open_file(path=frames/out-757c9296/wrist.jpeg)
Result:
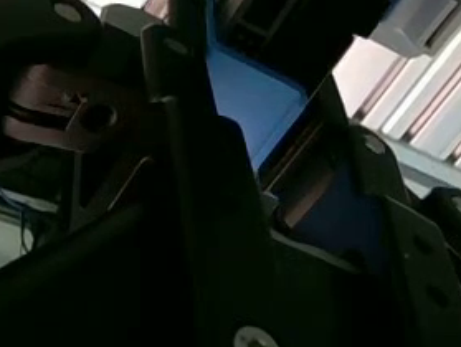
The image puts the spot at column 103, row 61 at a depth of 4.2 in.
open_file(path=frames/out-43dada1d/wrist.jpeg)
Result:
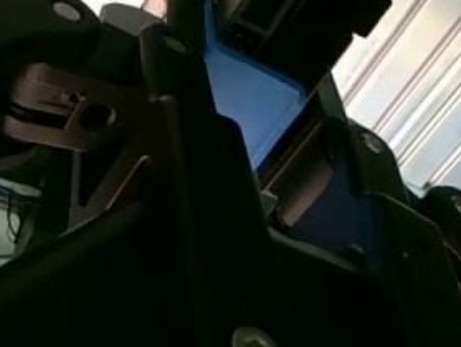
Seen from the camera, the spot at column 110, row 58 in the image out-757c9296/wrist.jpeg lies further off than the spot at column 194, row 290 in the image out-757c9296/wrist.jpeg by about 1.5 in.
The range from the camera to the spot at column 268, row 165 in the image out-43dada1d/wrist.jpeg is 5.6 in.
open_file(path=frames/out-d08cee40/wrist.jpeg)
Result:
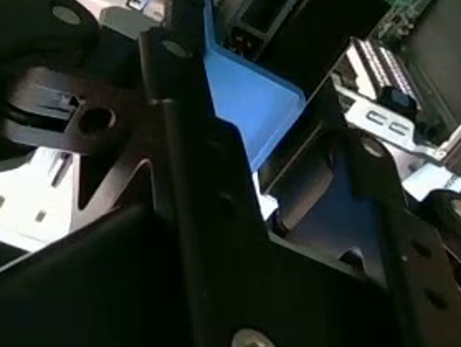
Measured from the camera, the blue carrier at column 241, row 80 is 4.9 in away.
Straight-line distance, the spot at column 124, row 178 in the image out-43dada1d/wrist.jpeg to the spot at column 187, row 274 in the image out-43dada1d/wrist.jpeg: 1.1 in.
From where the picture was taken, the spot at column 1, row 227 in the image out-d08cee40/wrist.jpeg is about 24.6 in away.
